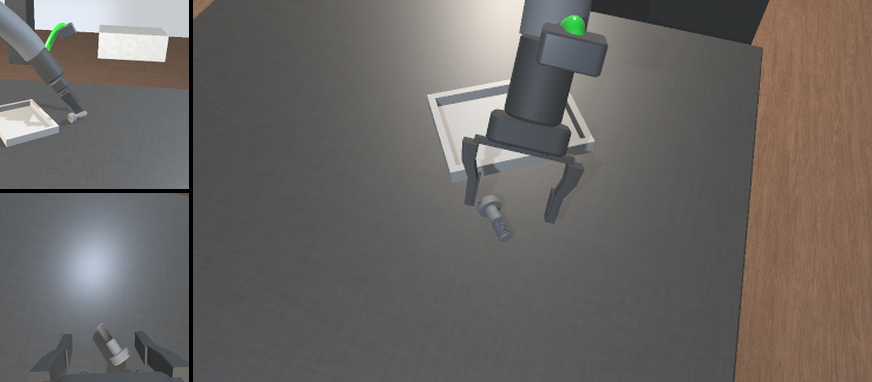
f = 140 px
Of the point at (80, 243) and the bolt located at (114, 346), the one nearer the lens is the bolt located at (114, 346).
Seen from the camera, the point at (187, 322) lies at a depth of 208 millimetres.
distance from the point at (163, 268) to the bolt located at (114, 346) is roughly 161 millimetres
Looking through the camera, the point at (106, 276) is about 221 millimetres away.
Measured from the camera, the point at (142, 277) is 231 millimetres away.
Along the camera's viewing axis, the point at (163, 268) is 248 millimetres out.
The range from the camera to the point at (180, 276) is 245 millimetres.
Along the camera's viewing axis, the point at (67, 241) is 239 millimetres out.
